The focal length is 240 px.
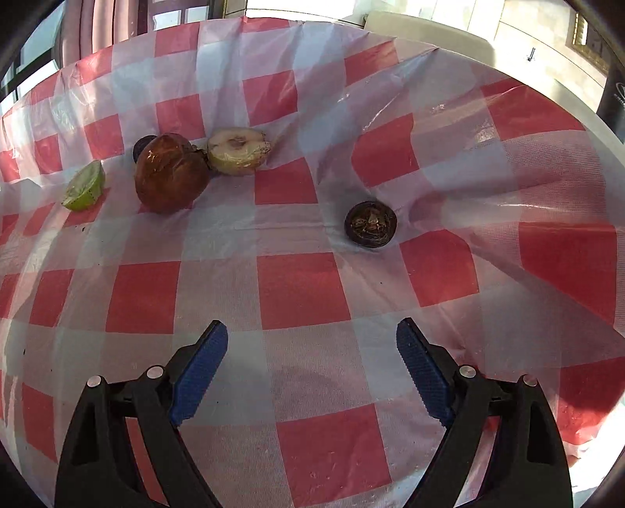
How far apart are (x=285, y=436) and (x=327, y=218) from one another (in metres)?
0.163

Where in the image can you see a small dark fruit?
(141, 147)

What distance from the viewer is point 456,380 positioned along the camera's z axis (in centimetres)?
6.5

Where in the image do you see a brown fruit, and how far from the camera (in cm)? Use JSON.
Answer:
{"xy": [170, 174], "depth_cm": 14.2}

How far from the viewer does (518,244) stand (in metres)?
0.093

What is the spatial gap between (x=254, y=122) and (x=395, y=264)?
20.3cm

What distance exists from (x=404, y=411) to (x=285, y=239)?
0.144m

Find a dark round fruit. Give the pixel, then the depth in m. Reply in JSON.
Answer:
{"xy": [370, 224], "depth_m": 0.173}

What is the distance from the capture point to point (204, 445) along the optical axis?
0.089 m

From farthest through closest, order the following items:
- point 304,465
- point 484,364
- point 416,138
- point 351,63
point 351,63 > point 416,138 > point 484,364 > point 304,465

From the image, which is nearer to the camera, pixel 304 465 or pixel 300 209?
pixel 304 465

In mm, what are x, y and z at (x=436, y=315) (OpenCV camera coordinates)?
(90, 40, 158)

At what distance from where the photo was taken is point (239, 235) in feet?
0.576

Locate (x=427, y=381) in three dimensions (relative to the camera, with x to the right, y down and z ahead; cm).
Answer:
(4.3, 4.6, 7.6)

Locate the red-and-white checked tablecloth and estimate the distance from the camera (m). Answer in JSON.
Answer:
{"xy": [297, 289], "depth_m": 0.157}

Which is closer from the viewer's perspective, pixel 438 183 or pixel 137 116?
pixel 438 183

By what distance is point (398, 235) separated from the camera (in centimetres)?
19.2

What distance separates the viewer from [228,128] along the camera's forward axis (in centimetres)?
21.5

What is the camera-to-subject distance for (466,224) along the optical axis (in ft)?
0.421

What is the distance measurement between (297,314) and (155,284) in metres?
0.100

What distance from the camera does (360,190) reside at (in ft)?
0.629
